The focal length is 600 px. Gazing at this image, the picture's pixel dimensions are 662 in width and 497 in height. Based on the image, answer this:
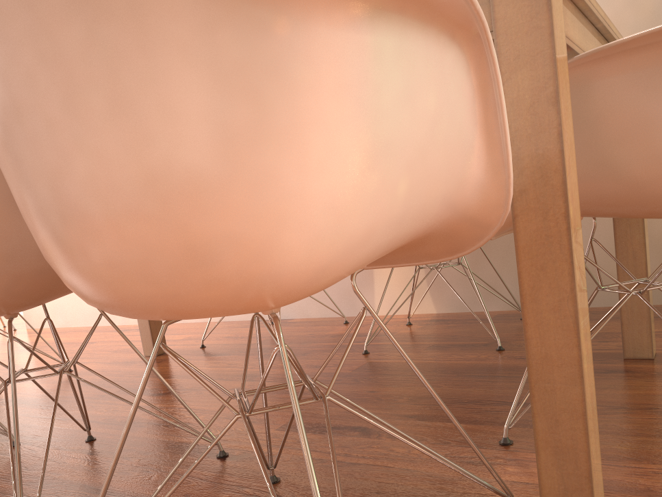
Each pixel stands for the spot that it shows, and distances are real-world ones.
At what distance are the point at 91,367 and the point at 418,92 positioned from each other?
2423 mm

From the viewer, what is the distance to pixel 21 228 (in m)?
1.02

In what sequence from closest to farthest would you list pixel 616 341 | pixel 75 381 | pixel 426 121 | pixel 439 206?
1. pixel 426 121
2. pixel 439 206
3. pixel 616 341
4. pixel 75 381

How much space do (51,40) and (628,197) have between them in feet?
3.10

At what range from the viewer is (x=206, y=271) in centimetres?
58

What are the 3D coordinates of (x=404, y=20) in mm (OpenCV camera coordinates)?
(72, -222, 614)

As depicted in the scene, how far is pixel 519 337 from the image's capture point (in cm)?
209

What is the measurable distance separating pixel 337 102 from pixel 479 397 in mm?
1138

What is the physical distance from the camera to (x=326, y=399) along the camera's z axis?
2.58 feet

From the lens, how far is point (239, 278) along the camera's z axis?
589mm

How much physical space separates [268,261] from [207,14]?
22 cm

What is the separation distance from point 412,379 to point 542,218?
1.03 m

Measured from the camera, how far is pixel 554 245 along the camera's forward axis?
82 centimetres

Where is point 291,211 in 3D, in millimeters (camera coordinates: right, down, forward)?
(-37, -34, 571)

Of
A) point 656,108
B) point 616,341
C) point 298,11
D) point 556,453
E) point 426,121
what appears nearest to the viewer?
point 298,11

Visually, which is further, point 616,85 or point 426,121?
point 616,85

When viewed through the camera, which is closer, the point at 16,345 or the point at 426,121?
the point at 426,121

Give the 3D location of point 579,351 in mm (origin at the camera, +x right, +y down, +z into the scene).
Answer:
(339, 140, 816)

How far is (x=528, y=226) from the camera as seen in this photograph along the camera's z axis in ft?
2.74

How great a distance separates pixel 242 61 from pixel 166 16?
69mm

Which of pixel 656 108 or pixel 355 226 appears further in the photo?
pixel 656 108

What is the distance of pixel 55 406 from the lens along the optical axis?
3.78 feet

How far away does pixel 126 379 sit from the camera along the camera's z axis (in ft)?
7.56
